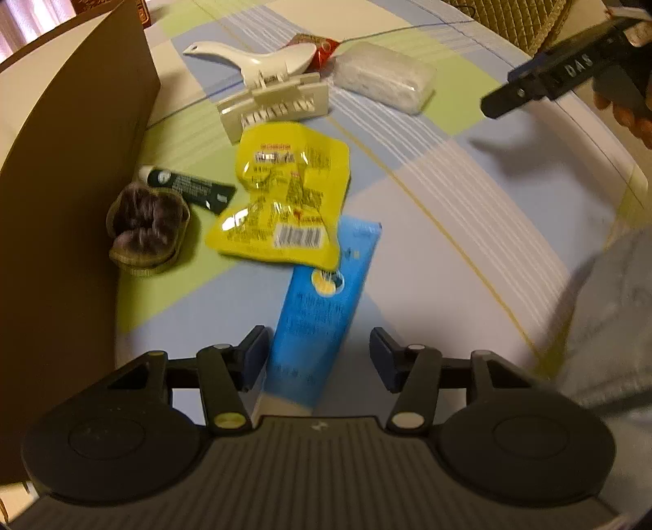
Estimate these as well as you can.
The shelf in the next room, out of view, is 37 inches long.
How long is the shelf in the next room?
The shelf in the next room is 37 inches long.
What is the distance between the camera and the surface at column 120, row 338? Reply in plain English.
Its depth is about 16.2cm.
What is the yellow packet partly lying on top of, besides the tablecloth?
The yellow packet is partly lying on top of the blue tube.
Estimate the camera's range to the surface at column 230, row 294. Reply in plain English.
Around 17.6cm.
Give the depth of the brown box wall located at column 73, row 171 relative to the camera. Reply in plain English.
Roughly 12.5cm.
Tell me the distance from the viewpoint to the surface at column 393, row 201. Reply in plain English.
That's 20.1cm.
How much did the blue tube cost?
The photo doesn't show a readable price, so I can't tell what the tube cost.
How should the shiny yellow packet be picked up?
Gently pinch it by an edge.
